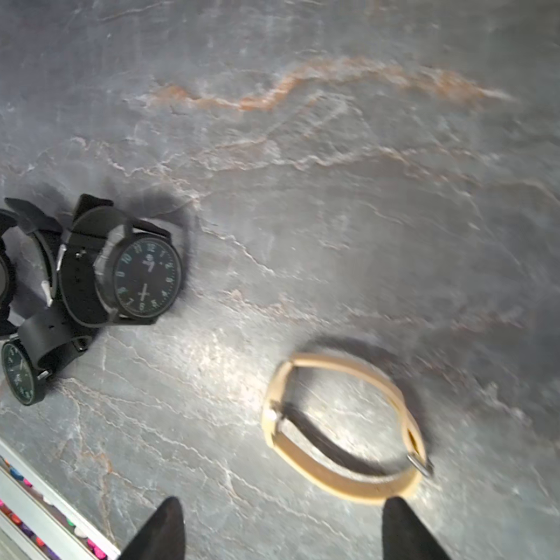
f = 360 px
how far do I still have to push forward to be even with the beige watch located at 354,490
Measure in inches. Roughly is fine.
2 in.

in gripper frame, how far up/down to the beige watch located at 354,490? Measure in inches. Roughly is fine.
Down 2 in.

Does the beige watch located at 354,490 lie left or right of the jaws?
Right.

